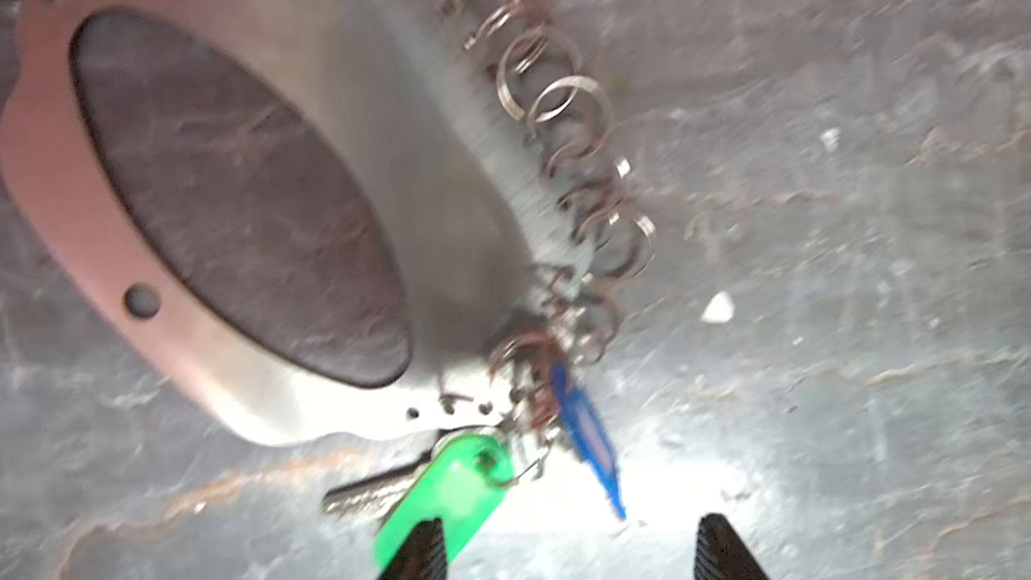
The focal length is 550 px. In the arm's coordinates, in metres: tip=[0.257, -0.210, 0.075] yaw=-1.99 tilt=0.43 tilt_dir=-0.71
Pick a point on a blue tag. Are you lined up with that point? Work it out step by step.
Blue tag: at (585, 429)
Where the gripper would land: (534, 408)
Offset right in the image ≈ 0.015 m
Offset up in the image ≈ -0.006 m
Image right, in the arm's axes = (cos(yaw), sin(yaw)) = (cos(-1.99), sin(-1.99)) = (-0.407, -0.913)
Image up, in the arm's axes = (-sin(yaw), cos(yaw)) = (0.913, -0.407)
Move = offset right × image right + offset up × image up = 0.015 × (-0.407, -0.913) + (-0.006) × (0.913, -0.407) = (-0.012, -0.011) m
Goal = tip + move = (0.257, -0.210) + (-0.012, -0.011) = (0.245, -0.221) m
Length of the move = √((-0.012)² + (-0.011)²) = 0.016 m
Lined up (within 0.02 m)? 0.016 < 0.02, so yes
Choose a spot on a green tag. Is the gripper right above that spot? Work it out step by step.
Green tag: at (459, 490)
Where the gripper would land: (534, 408)
Offset right in the image ≈ -0.022 m
Offset up in the image ≈ -0.021 m
Image right, in the arm's axes = (cos(yaw), sin(yaw)) = (cos(-1.99), sin(-1.99)) = (-0.407, -0.913)
Image up, in the arm's axes = (-sin(yaw), cos(yaw)) = (0.913, -0.407)
Move = offset right × image right + offset up × image up = -0.022 × (-0.407, -0.913) + (-0.021) × (0.913, -0.407) = (-0.010, 0.029) m
Goal = tip + move = (0.257, -0.210) + (-0.010, 0.029) = (0.247, -0.181) m
Length of the move = √((-0.010)² + 0.029²) = 0.031 m
Lined up (within 0.02 m)? 0.031 ≥ 0.02, so no
